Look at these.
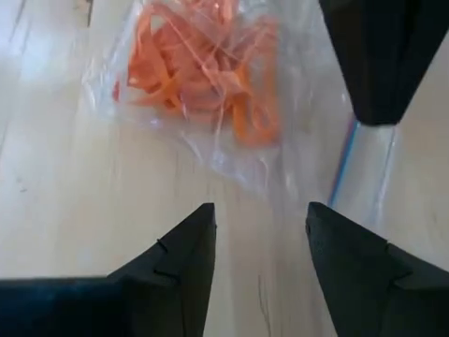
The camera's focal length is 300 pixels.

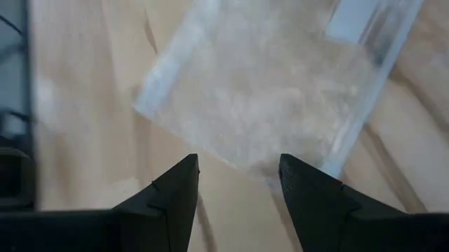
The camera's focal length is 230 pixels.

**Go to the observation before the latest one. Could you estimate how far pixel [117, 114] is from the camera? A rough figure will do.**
About 17cm

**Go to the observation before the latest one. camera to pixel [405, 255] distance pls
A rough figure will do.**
About 7cm

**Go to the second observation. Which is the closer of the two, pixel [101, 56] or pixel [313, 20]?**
Pixel [313, 20]

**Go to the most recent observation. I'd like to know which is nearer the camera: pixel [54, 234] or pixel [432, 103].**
Pixel [54, 234]

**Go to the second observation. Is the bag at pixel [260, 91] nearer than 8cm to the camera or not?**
No

